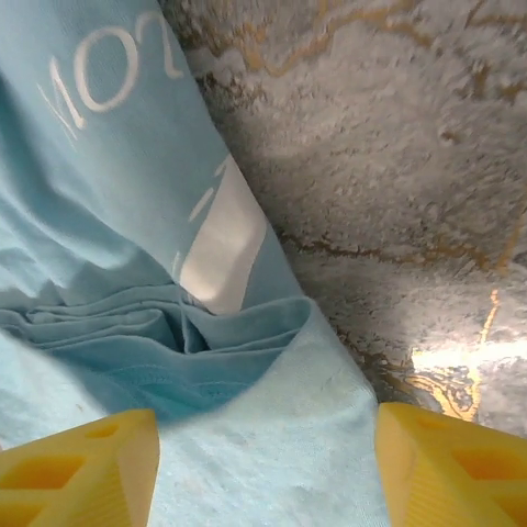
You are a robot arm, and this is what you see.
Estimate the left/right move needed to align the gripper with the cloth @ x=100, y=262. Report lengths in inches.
2.1 in to the left
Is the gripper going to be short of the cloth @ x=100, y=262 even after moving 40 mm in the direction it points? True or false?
True
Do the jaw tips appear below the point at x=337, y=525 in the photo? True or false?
False
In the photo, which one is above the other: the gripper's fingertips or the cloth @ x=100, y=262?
The cloth @ x=100, y=262
